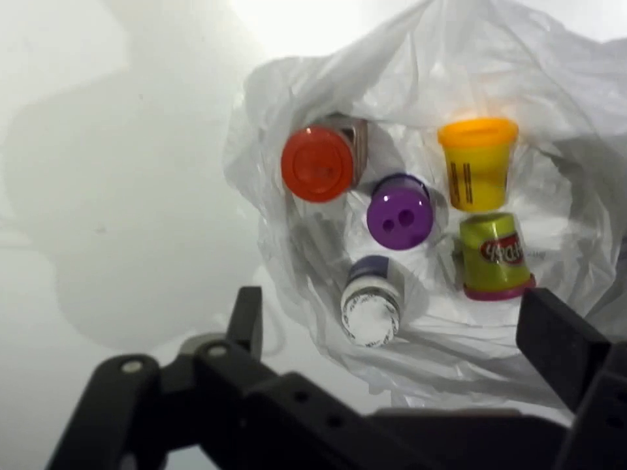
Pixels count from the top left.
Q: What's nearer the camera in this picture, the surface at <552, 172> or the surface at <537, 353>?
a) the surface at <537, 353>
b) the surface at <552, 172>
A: a
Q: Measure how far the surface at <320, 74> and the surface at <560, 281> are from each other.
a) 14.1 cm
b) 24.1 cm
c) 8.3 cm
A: b
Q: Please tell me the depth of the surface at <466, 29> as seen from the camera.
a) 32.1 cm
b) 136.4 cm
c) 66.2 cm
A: a
